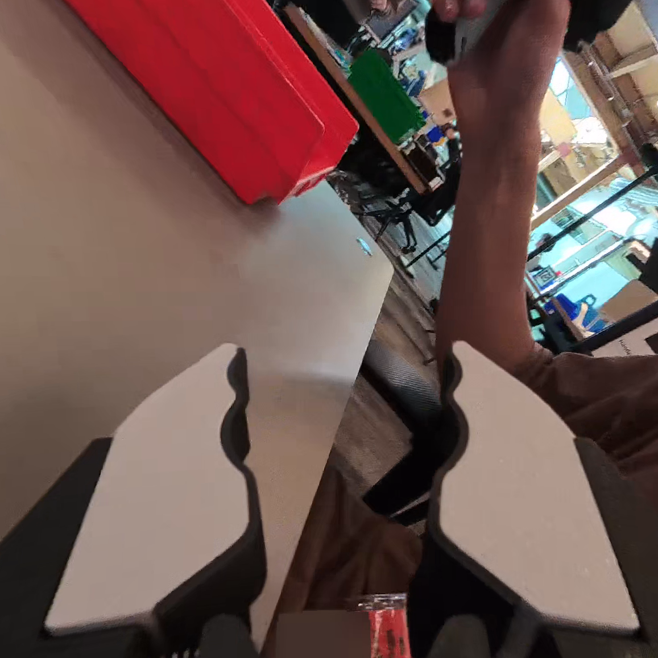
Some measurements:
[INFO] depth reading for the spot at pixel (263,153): 42.1 cm
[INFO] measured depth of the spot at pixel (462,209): 37.8 cm
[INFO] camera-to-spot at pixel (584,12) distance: 34.8 cm
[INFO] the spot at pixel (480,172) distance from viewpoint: 35.9 cm
